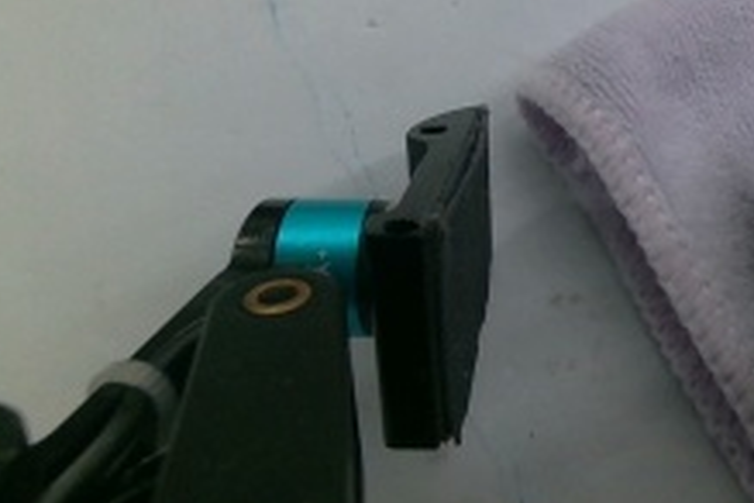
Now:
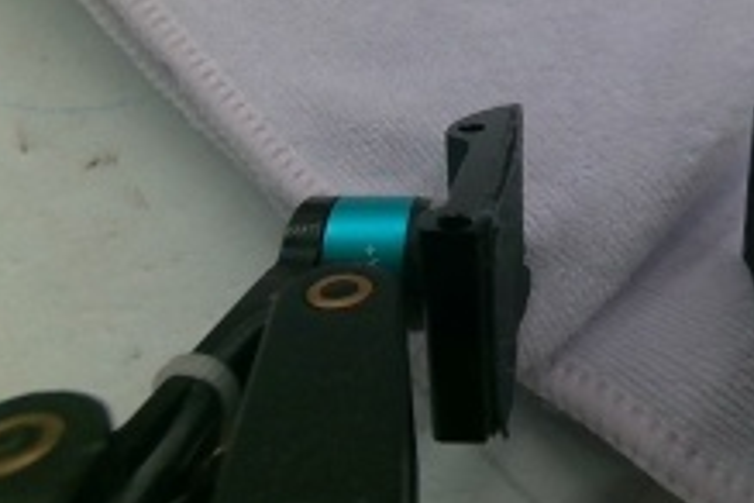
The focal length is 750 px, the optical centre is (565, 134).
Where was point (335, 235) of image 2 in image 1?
on the gripper
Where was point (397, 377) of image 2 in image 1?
on the gripper
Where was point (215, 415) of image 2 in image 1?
on the gripper
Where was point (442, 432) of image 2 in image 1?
on the gripper
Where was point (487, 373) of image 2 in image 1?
on the gripper
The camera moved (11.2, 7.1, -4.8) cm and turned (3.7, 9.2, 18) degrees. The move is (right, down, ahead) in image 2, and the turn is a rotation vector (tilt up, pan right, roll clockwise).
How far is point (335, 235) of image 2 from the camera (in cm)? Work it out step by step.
Same point in image 1: it moves with the camera, so can't triangulate
Depth by eye: about 7.8 cm
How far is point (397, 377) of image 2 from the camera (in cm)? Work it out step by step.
Same point in image 1: it moves with the camera, so can't triangulate
Depth by eye: about 5.9 cm
